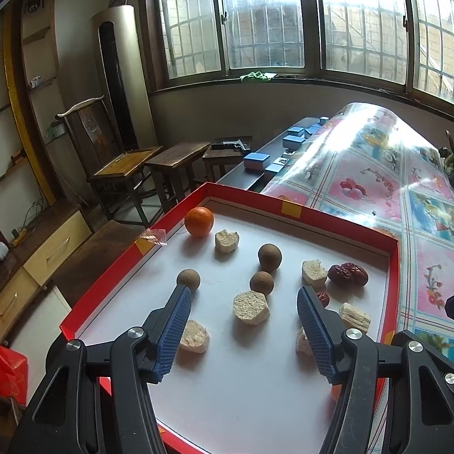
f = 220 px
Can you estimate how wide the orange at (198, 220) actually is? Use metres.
I'd put it at 0.032 m.
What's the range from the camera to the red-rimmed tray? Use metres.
Close to 0.137 m.
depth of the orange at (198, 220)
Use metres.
Estimated at 0.246 m.
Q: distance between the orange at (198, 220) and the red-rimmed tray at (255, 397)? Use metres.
Roughly 0.186 m.
